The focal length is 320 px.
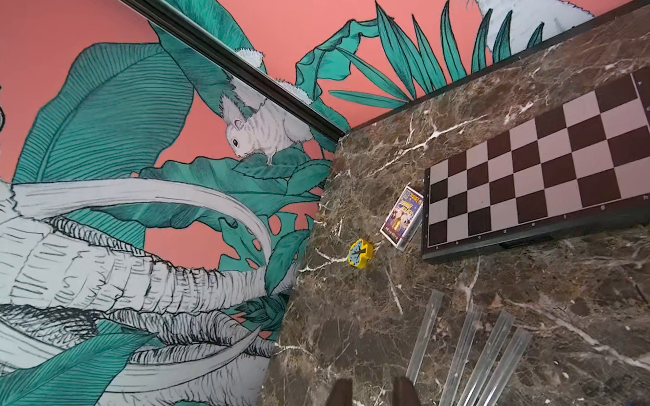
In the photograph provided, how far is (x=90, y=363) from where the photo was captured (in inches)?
24.36

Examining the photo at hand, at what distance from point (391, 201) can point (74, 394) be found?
0.635 metres

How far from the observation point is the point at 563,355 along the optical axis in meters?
0.271

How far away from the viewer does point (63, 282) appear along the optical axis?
61.1 cm

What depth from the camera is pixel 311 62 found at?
698mm

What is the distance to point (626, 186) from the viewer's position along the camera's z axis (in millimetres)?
254

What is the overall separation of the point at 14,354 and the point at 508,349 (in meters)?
0.740

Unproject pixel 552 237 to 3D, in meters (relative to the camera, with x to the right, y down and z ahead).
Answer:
(0.243, 0.034, 0.305)

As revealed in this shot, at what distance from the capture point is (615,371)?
0.236 metres

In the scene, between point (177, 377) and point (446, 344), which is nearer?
point (446, 344)

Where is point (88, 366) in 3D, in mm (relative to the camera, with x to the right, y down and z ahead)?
(-410, 270, 617)

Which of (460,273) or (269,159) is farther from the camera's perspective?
(269,159)

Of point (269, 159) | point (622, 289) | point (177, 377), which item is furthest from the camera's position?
point (269, 159)

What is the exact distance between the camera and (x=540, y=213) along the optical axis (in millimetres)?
311

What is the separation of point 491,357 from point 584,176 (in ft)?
0.667

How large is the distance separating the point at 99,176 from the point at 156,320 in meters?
0.278

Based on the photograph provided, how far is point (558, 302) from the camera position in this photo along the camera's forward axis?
29.1cm

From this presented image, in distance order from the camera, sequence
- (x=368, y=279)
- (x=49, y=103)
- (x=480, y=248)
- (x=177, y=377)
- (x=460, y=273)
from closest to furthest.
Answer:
(x=480, y=248)
(x=460, y=273)
(x=368, y=279)
(x=49, y=103)
(x=177, y=377)

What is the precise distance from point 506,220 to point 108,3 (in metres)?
0.803

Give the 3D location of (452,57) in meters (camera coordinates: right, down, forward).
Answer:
(0.231, -0.243, 0.541)

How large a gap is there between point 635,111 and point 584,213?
0.106m

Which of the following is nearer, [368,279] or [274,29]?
[368,279]

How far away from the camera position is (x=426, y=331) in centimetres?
40.8
